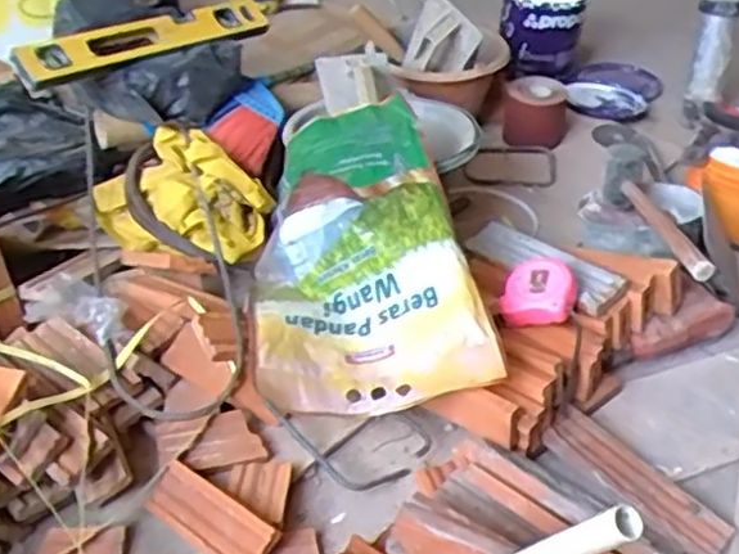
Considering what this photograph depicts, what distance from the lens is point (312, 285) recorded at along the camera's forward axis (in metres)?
1.041

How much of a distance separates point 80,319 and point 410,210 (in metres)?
0.419

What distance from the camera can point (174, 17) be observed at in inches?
48.68

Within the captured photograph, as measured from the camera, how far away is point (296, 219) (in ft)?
3.446

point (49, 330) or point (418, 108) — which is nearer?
point (49, 330)

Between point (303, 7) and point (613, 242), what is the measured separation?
3.436ft

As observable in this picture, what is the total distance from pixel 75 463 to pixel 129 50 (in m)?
0.607

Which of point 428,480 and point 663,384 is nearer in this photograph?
point 428,480

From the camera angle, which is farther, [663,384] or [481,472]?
[663,384]

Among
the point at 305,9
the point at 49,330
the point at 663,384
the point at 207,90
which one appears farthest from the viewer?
the point at 305,9

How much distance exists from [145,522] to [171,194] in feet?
1.477

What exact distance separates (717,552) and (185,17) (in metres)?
1.004

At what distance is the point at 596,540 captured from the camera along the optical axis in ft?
2.001

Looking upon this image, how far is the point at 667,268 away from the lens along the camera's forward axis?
1.052 m

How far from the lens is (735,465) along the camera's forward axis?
0.961 metres

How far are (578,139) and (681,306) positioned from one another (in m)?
0.525

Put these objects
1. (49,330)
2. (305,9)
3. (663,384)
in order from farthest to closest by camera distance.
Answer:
1. (305,9)
2. (663,384)
3. (49,330)

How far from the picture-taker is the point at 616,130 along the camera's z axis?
1.536m

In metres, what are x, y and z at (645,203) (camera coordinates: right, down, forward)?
(0.400, -0.106, 1.193)

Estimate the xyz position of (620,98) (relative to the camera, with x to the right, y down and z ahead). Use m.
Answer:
(0.511, -0.365, 1.678)

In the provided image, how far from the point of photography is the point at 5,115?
4.022 ft

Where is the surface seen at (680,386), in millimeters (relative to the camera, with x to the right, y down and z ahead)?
(399, 140, 1060)

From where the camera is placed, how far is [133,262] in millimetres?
1108
